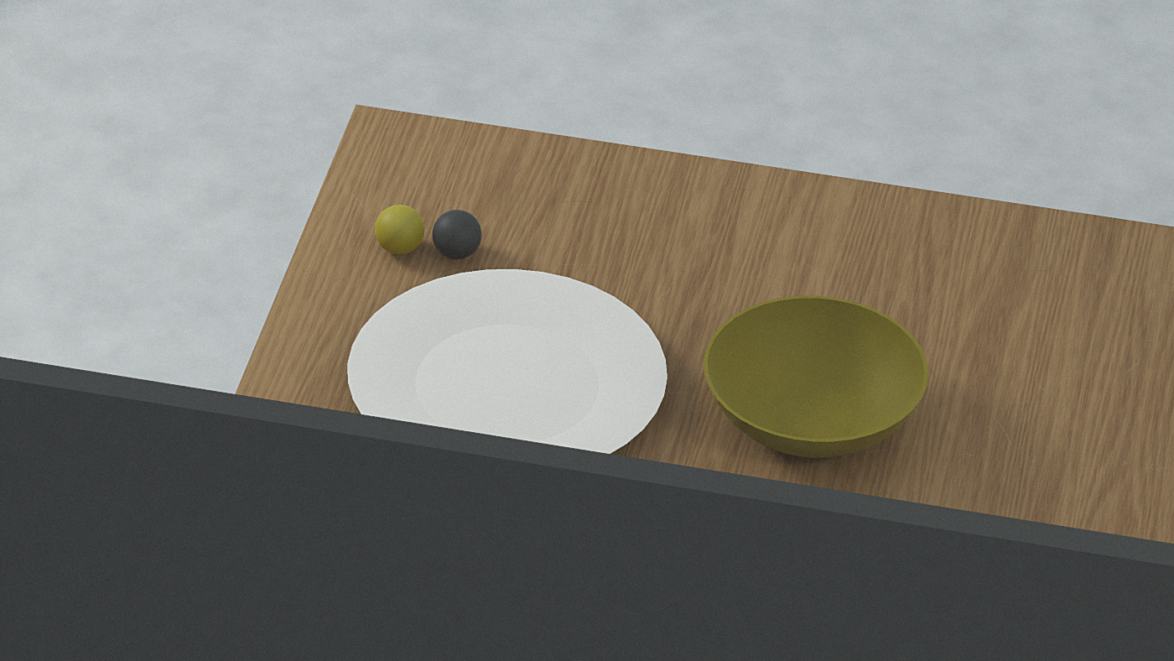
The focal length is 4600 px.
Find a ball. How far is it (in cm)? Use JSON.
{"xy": [399, 229], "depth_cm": 366.5}
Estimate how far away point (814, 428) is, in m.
3.537
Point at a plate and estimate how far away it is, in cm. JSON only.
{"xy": [511, 360], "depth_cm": 358.9}
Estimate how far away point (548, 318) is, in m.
3.624
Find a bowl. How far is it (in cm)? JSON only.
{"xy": [815, 375], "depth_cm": 358.2}
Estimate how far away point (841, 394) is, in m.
3.568
